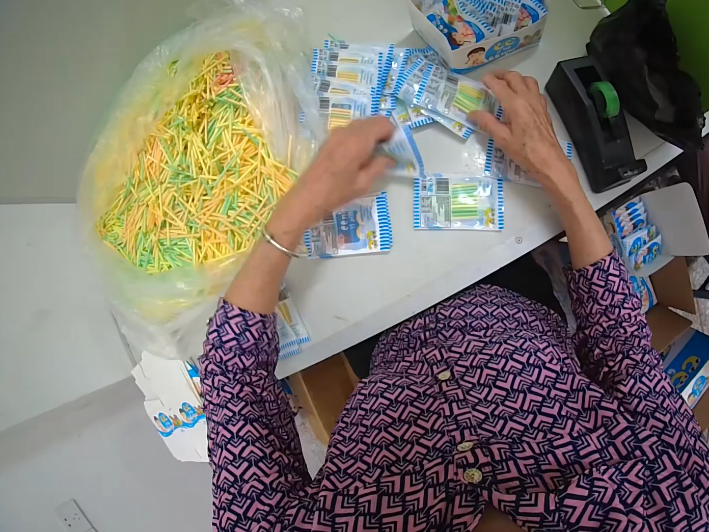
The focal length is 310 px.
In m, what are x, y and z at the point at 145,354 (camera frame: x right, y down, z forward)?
(-0.459, 0.189, 0.549)

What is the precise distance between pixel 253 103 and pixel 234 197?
131 mm

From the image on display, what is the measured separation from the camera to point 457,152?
33.6cm

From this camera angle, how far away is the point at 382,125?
0.279 m

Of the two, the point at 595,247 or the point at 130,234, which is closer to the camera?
the point at 595,247

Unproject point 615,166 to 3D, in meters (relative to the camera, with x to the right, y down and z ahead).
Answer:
(0.277, -0.109, 0.236)

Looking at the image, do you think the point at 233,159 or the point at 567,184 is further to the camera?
the point at 233,159

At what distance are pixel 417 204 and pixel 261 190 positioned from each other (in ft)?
0.698

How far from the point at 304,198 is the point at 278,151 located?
0.154 metres

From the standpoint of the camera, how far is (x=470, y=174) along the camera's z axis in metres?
0.332

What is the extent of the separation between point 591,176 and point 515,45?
7.20 inches

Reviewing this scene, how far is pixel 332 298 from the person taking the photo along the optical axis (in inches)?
15.95

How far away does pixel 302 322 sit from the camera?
0.421m

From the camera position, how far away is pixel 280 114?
37.0 cm

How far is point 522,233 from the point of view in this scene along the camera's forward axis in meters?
0.323

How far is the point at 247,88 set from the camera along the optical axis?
354 millimetres

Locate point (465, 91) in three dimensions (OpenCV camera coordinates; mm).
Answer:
(127, -207, 312)

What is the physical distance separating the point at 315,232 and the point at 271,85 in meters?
0.206

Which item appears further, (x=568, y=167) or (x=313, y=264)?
(x=313, y=264)

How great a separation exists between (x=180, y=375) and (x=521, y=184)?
0.634 m

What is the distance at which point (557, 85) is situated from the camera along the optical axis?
256 millimetres
